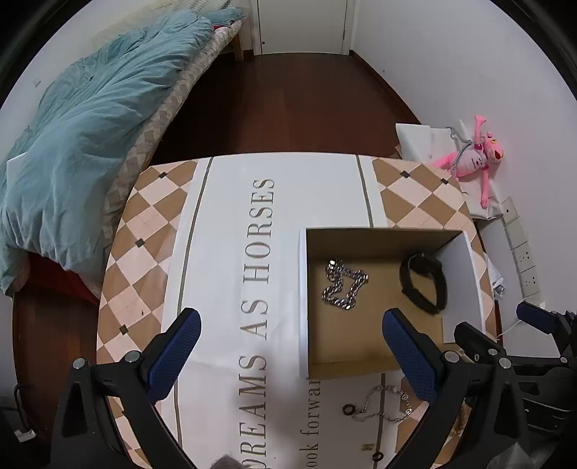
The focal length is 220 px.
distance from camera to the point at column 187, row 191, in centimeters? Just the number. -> 29.0
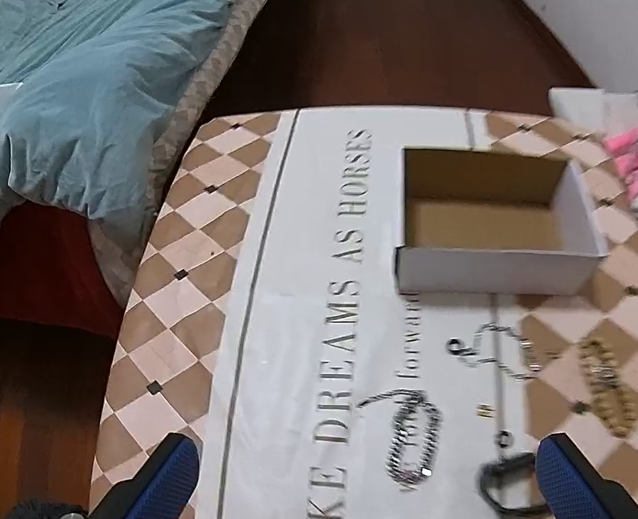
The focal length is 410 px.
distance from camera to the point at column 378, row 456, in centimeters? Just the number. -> 29.4
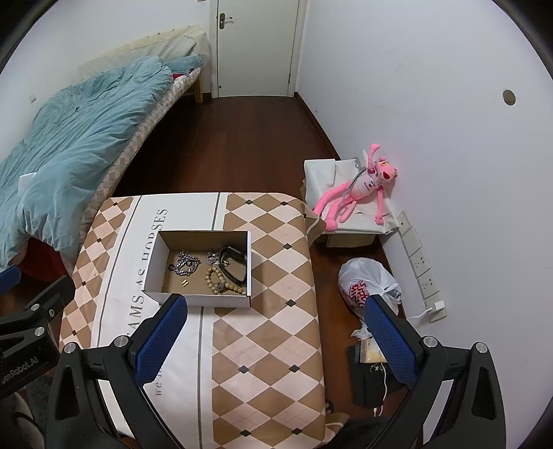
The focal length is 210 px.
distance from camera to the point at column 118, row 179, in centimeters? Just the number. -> 61.4
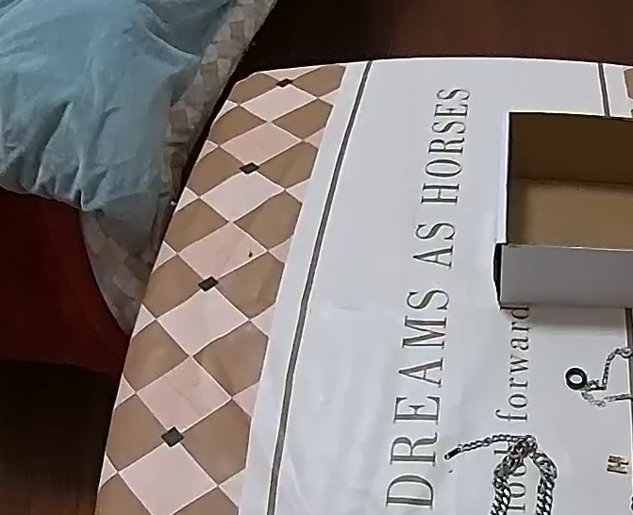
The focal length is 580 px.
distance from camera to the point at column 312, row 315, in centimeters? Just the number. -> 41.1
